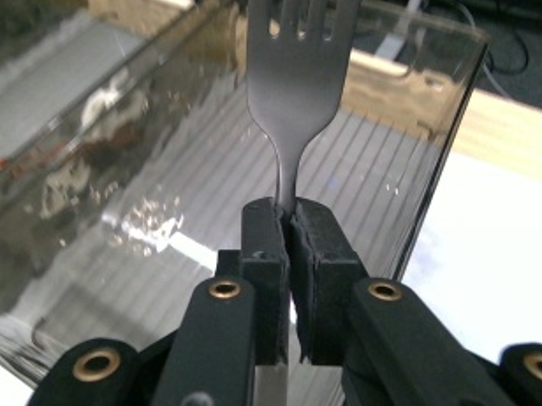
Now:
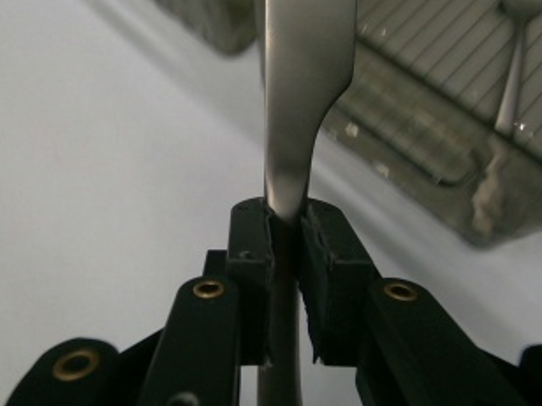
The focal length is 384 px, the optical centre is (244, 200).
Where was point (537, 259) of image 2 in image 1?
out of view
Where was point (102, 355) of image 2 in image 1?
on the gripper
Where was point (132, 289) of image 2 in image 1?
out of view
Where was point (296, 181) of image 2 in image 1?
moved
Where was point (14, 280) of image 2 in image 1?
out of view
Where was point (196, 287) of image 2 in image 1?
on the gripper
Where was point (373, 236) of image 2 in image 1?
out of view
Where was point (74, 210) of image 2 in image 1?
out of view
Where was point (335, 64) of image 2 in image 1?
moved
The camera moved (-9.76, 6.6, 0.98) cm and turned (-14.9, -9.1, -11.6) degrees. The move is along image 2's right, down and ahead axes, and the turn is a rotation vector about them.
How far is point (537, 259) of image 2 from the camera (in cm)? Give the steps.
In image 1: out of view, so can't triangulate
Depth by eye ≈ 17.5 cm
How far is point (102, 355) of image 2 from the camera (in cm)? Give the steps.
In image 1: it moves with the camera, so can't triangulate
Depth by eye ≈ 5.8 cm
